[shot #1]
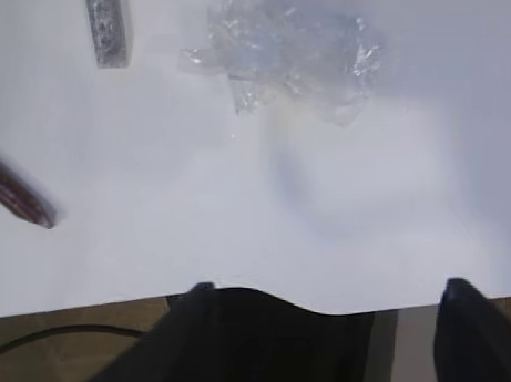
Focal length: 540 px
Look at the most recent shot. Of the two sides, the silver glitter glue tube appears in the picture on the left.
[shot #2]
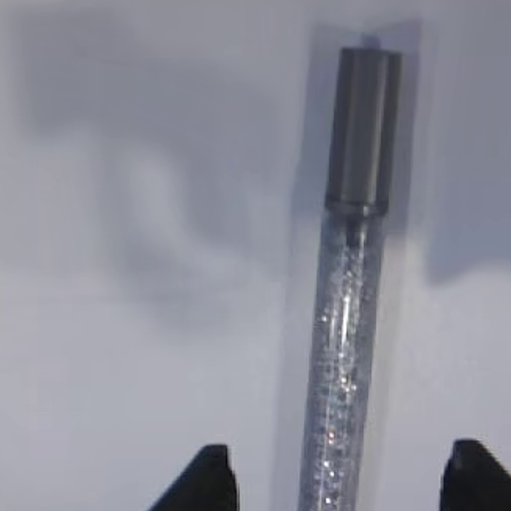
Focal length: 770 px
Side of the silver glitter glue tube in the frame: right.
